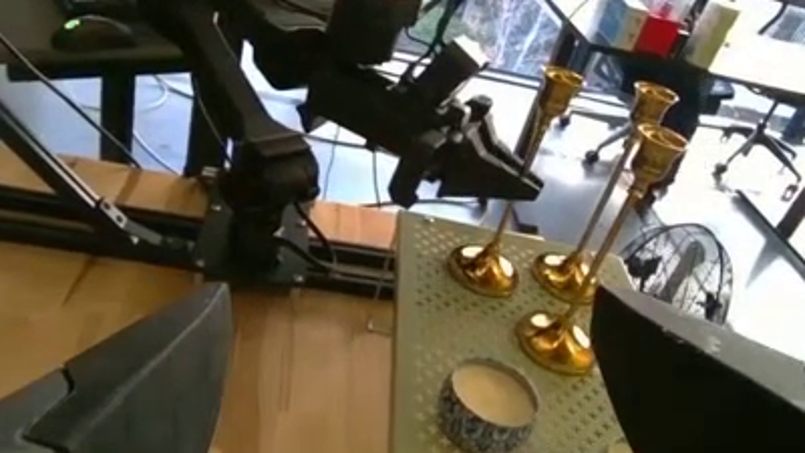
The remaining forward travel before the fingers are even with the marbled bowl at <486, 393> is 10 inches.
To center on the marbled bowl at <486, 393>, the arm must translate right.
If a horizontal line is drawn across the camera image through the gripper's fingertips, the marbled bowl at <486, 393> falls below it.
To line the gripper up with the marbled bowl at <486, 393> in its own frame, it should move 3 inches right and 8 inches down.
